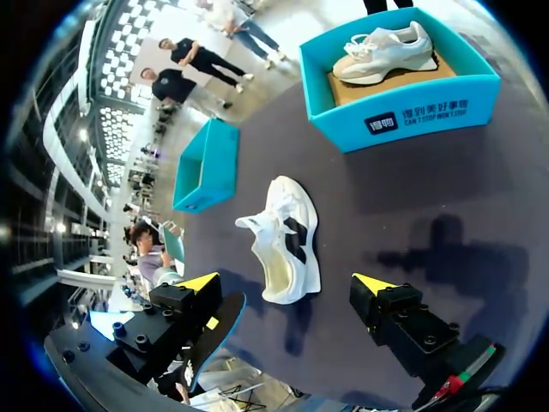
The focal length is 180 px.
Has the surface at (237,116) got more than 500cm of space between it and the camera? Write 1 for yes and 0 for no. 0
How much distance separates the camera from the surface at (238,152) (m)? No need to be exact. 0.67m.
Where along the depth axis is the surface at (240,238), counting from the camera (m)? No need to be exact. 0.58m.
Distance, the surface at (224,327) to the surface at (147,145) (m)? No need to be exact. 7.36m.
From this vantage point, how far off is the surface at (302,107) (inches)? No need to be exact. 19in.
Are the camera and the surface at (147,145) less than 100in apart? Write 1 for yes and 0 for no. 0
